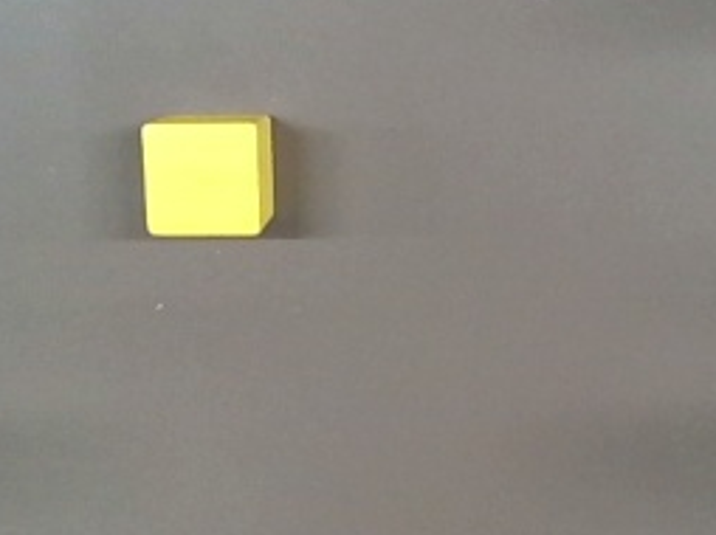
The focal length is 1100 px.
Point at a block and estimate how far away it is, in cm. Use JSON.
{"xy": [207, 173], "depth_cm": 47.2}
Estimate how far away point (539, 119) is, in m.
0.511
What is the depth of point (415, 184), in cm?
52.0
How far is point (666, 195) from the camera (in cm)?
51.7
